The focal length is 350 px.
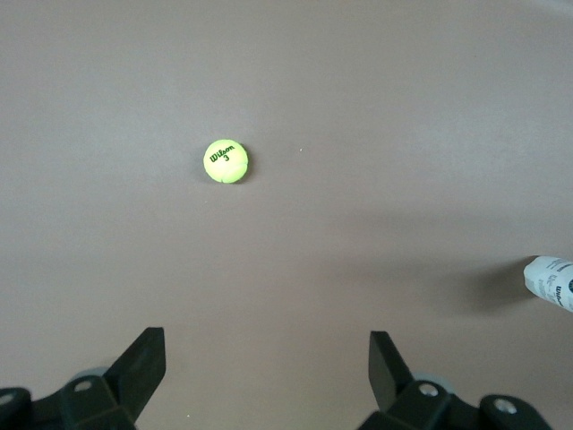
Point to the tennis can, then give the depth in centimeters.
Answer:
[549,282], 53.7 centimeters

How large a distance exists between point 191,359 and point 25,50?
586mm

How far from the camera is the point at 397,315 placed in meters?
0.61

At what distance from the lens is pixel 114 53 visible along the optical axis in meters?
0.56

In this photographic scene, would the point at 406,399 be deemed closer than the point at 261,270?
Yes

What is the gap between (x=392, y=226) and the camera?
1.953ft

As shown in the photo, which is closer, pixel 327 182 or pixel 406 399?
pixel 406 399

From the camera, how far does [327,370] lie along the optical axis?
2.057ft

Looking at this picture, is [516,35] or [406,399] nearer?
[406,399]

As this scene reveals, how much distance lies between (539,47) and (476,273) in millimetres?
385

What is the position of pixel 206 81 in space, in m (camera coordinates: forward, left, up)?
(0.564, 0.135, 0.225)

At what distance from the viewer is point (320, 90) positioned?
1.858 feet

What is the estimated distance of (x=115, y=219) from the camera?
59.2 centimetres

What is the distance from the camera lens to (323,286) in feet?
1.99

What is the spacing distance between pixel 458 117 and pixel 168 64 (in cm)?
48.5

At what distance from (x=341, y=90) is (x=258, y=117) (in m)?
0.14

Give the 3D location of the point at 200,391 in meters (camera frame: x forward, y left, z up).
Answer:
(0.631, 0.163, -0.315)

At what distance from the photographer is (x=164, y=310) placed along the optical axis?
612 mm
